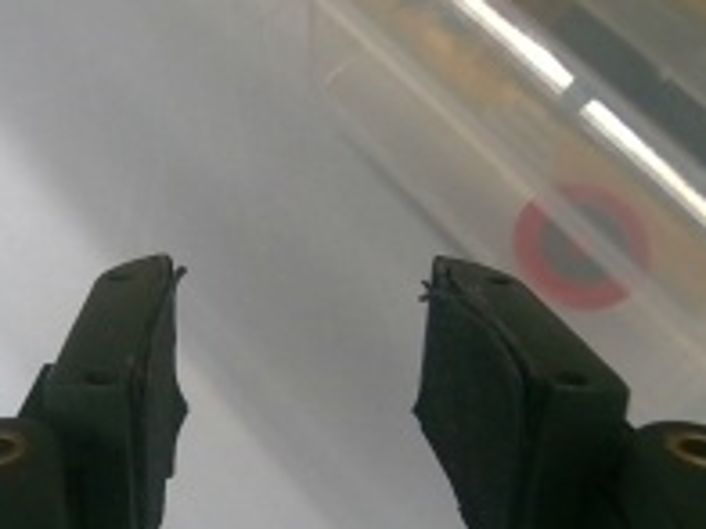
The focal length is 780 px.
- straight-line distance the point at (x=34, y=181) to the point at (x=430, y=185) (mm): 158
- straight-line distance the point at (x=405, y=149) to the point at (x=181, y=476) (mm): 154
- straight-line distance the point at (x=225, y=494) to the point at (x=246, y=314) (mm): 67
